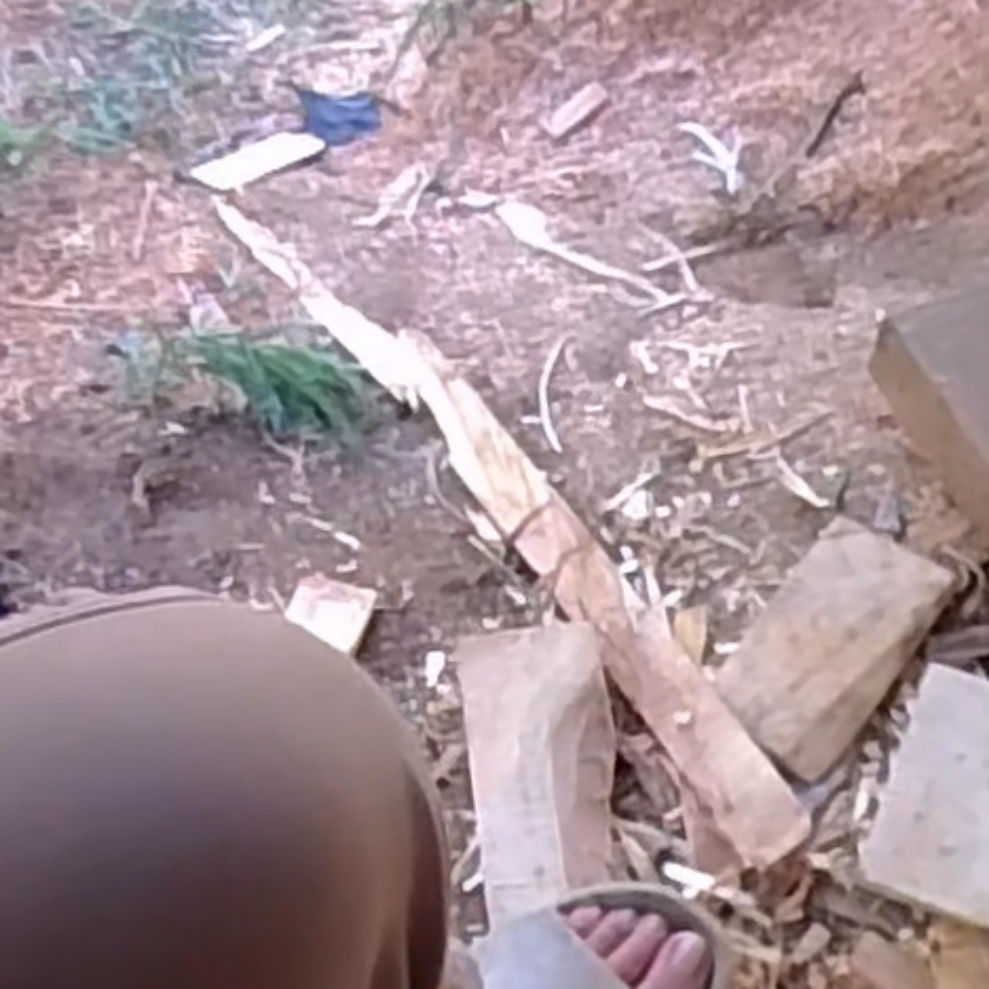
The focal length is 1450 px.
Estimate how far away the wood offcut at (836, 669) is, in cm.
93.9
